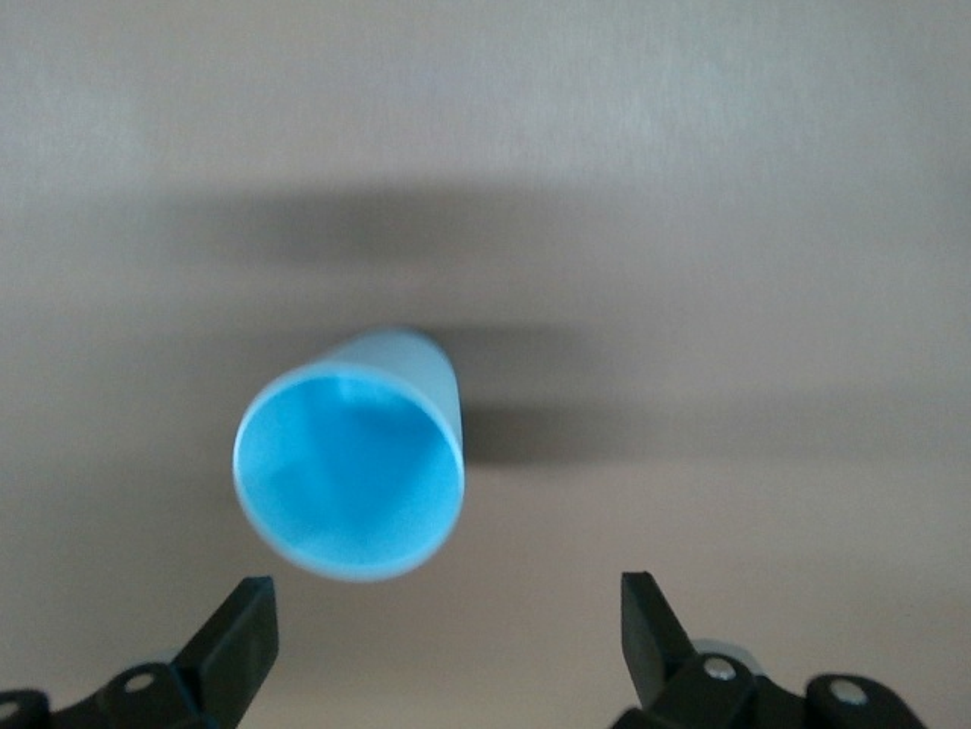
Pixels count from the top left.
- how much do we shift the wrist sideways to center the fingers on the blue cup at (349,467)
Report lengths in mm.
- 50 mm to the left
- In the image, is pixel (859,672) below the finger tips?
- yes
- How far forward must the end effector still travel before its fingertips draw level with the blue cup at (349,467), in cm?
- 9.6 cm
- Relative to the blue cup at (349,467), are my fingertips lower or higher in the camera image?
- lower
